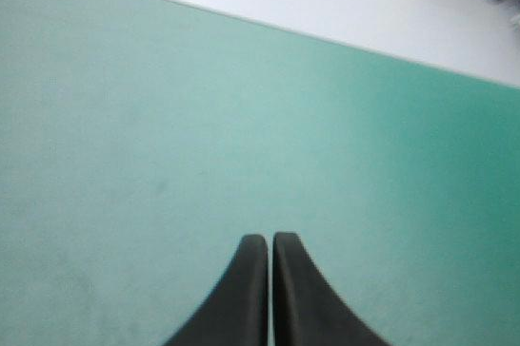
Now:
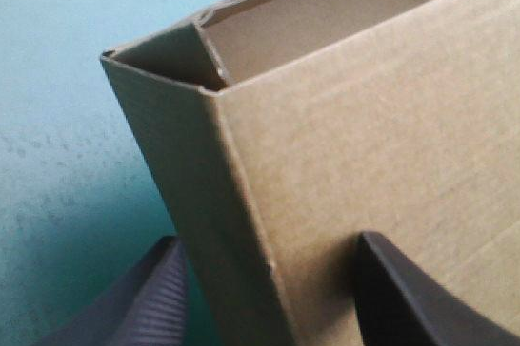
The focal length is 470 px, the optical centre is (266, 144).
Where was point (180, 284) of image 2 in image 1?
on the gripper
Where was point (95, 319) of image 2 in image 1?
on the gripper
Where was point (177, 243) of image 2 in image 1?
on the gripper
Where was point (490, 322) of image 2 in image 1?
on the gripper
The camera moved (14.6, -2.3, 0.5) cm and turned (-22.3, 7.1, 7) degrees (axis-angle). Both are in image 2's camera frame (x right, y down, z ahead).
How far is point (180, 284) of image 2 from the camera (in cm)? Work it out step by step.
In image 1: it moves with the camera, so can't triangulate
Estimated depth ≈ 11.2 cm
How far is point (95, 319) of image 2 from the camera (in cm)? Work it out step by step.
In image 1: it moves with the camera, so can't triangulate
Estimated depth ≈ 7.9 cm
